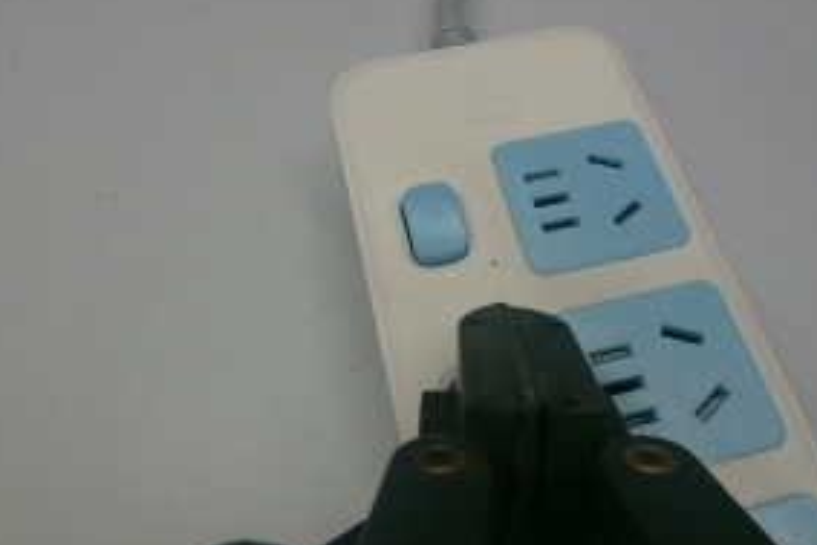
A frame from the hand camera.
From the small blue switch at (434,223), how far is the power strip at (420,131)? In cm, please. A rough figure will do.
A string stretched from the small blue switch to the power strip would measure 3 cm.
